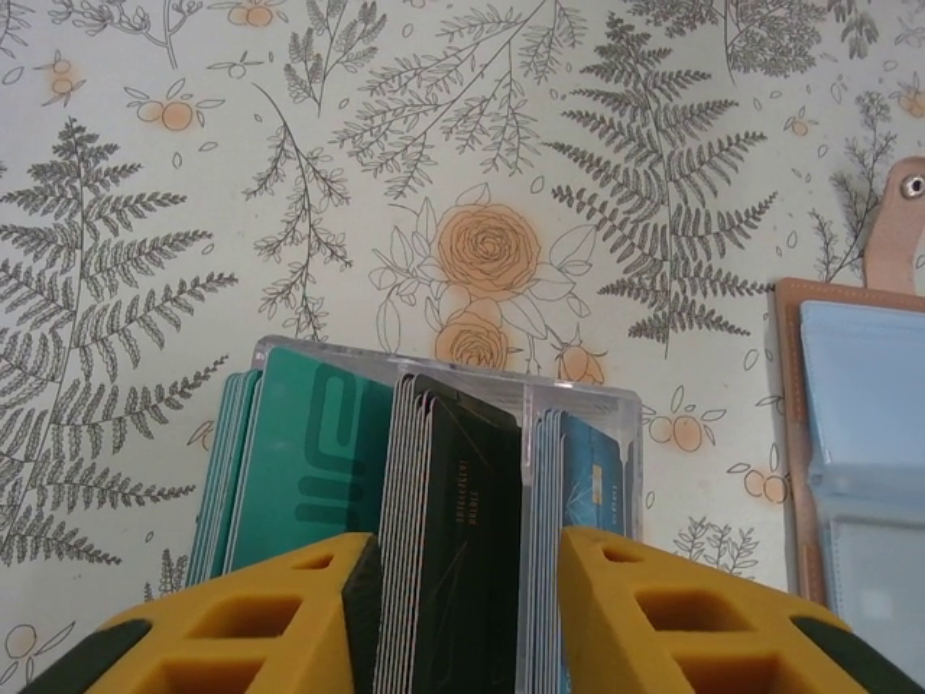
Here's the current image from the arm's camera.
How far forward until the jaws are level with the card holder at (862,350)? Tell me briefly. Around 12.2 centimeters to go.
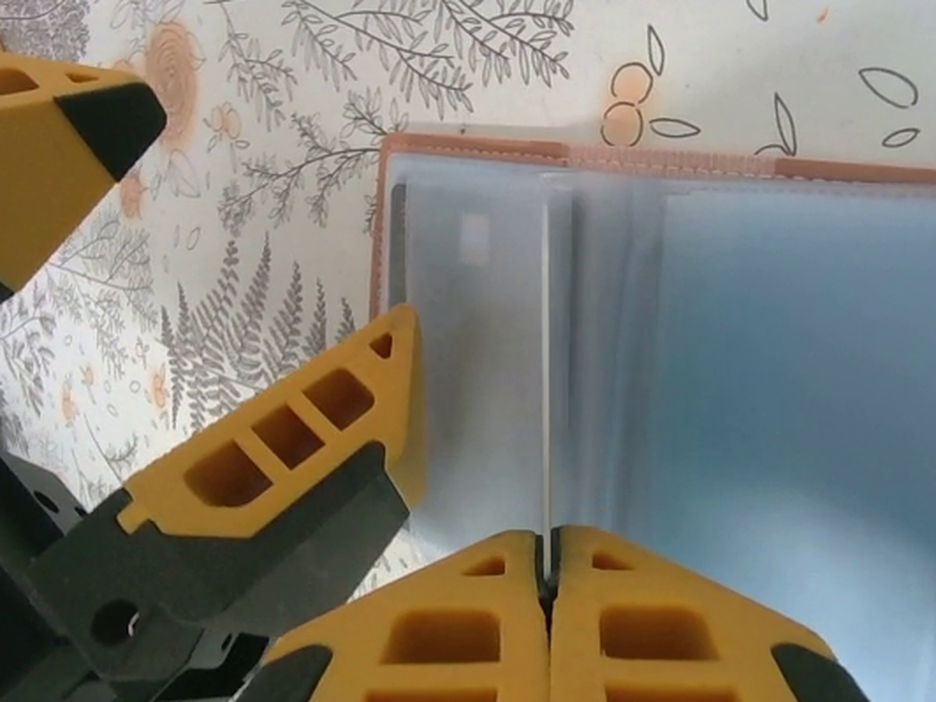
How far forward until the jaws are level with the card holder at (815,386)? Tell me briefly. Around 2.6 centimeters to go.
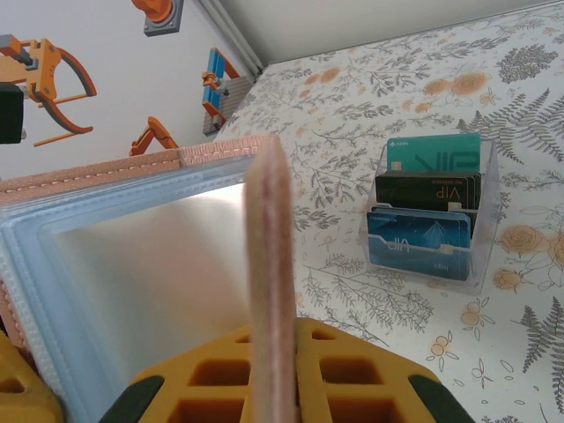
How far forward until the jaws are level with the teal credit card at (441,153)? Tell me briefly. Around 23.8 centimeters to go.
